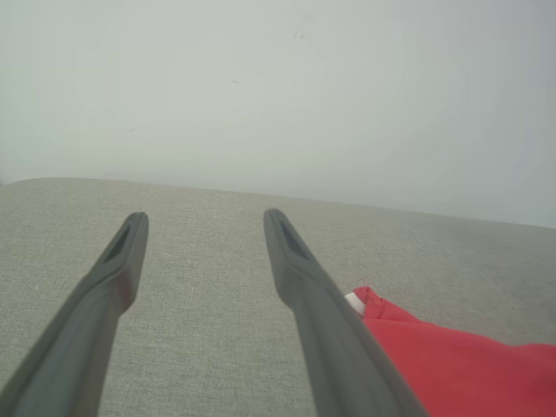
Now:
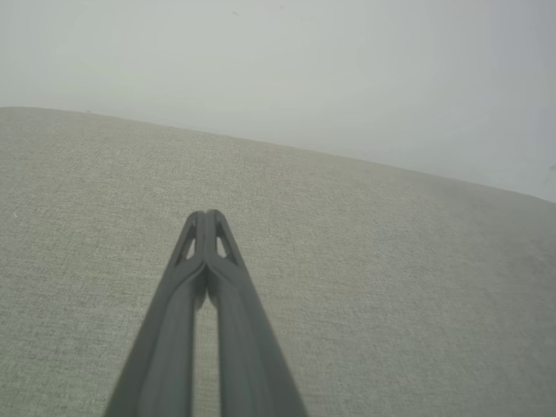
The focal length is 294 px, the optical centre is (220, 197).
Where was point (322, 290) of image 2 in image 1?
hidden
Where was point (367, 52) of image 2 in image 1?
[361, 104]
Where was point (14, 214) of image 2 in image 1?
[35, 287]
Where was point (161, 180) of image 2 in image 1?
[168, 245]
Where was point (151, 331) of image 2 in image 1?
on the gripper
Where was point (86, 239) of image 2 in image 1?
hidden
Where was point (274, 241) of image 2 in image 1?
[275, 302]
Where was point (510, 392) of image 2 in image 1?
out of view
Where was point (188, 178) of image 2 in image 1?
[194, 241]
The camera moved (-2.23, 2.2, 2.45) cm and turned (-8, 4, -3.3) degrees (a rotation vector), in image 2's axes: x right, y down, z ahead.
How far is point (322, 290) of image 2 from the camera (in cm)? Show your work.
Same point in image 1: hidden, so can't triangulate
Depth by eye ≈ 23.9 cm
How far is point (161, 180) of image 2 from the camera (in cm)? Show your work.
Same point in image 1: (168, 245)
Lens distortion: small
Corrected for the turn = (168, 245) rotated by (8, -4, 3.3) degrees = (146, 200)
Parallax in y = 200 − 180 = 20 px
Pixels from centre = 200 − 197 = 3 px
Depth = (focal length × move down − pixels from centre × move ahead) / parallax = (294 × 2.2 − 3 × 2.45) / 20 = (646.8 − 7.35) / 20 = 639.45 / 20 = 32.0 cm
